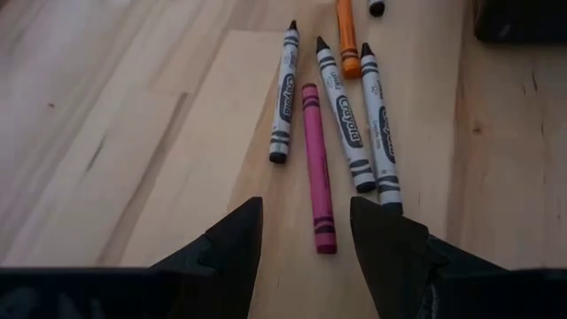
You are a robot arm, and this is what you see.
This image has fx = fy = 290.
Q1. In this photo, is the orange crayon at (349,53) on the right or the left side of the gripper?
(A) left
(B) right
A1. B

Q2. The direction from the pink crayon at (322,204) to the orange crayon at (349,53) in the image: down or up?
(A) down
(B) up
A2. B

